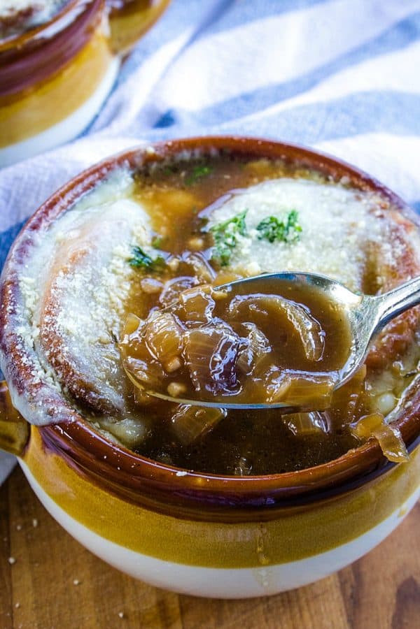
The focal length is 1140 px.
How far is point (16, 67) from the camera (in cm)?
34.9
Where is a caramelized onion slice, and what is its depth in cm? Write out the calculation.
Location: (290, 314)
Edges: (236, 295), (323, 341)
Size in pixels = sqrt((323 - 236)^2 + (341 - 295)^2) = 98 px
Actual size ≈ 2.3 cm
Depth = focal length * actual size / size in pixels = 1140 * 2.3 / 98 = 26.8 cm
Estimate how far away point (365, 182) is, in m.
0.308
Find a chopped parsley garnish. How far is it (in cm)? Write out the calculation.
Location: (227, 237)
Edges: (217, 260), (244, 210)
Size in pixels = sqrt((244 - 217)^2 + (260 - 210)^2) = 57 px
Actual size ≈ 1.5 cm
Depth = focal length * actual size / size in pixels = 1140 * 1.5 / 57 = 30.0 cm
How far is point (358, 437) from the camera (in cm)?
26.1
